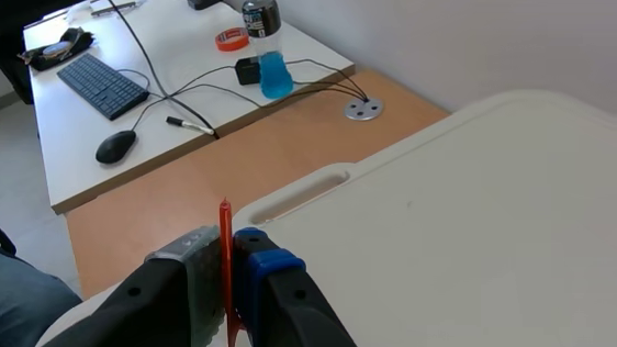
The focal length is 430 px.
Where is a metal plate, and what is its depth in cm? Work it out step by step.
Pixel: (359, 110)
Endpoints: (345, 109), (383, 109)
Size in the image = 383 − 345 = 38 px
Actual size ≈ 7.3 cm
Distance from the camera = focal length × actual size ÷ size in the image = 430 × 7.3 ÷ 38 = 82.6 cm
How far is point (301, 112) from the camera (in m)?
0.871
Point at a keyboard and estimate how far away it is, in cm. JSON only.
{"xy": [105, 89], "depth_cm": 107.3}
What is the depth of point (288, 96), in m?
0.905
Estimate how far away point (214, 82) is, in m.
1.003
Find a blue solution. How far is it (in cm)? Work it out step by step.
Pixel: (277, 80)
Endpoints: (269, 53), (280, 97)
Size in the image = √((280 − 269)² + (97 − 53)²) = 45 px
Actual size ≈ 8.9 cm
Distance from the camera = focal length × actual size ÷ size in the image = 430 × 8.9 ÷ 45 = 85.0 cm
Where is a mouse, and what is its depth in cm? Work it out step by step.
Pixel: (113, 149)
Endpoints: (100, 162), (132, 130)
Size in the image = √((132 − 100)² + (162 − 130)²) = 45 px
Actual size ≈ 9.6 cm
Distance from the camera = focal length × actual size ÷ size in the image = 430 × 9.6 ÷ 45 = 91.7 cm
